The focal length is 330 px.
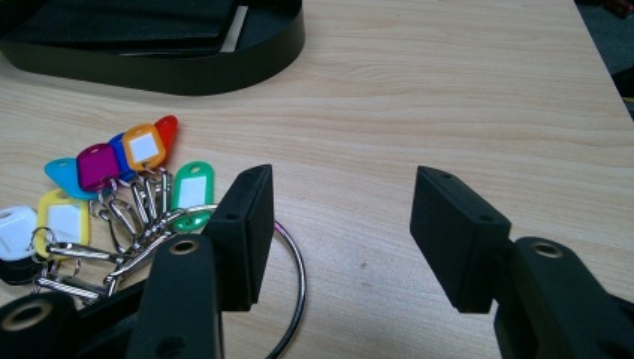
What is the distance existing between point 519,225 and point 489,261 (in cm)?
10.1

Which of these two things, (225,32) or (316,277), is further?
(225,32)

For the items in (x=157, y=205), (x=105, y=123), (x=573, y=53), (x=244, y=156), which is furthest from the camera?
(x=573, y=53)

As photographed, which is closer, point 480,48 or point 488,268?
point 488,268

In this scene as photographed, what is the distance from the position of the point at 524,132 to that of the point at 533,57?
9.0 centimetres

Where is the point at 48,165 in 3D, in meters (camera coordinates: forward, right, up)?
(0.190, -0.158, 0.008)

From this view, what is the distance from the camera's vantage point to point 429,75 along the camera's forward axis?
23.8 centimetres

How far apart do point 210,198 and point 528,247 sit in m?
0.147

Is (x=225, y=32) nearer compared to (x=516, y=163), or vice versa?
(x=516, y=163)

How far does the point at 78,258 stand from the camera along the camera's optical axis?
0.497ft

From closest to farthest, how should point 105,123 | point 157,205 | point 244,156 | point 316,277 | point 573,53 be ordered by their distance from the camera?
1. point 316,277
2. point 157,205
3. point 244,156
4. point 105,123
5. point 573,53

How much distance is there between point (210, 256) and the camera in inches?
2.58

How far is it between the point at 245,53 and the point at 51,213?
0.148 meters

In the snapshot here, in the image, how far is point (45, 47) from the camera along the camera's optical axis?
9.67 inches

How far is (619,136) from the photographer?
189mm

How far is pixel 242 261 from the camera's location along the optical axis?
74 millimetres

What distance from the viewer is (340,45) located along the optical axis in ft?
0.894

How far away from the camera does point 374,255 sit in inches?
5.95

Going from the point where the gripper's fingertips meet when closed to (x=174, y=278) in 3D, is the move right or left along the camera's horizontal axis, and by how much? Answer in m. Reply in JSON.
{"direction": "left", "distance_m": 0.035}

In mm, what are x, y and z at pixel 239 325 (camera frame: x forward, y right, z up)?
(135, -32, -61)

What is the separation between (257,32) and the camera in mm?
291

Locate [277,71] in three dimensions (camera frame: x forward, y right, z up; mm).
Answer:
(248, -30, 83)

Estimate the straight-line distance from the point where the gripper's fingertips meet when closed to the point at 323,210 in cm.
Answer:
5.7

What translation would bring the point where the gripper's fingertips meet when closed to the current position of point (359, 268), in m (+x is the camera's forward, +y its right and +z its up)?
(0.035, 0.011, -0.034)

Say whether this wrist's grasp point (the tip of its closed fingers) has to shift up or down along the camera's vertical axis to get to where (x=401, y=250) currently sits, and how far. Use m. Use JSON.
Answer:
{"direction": "down", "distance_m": 0.027}

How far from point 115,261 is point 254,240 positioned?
0.107 metres
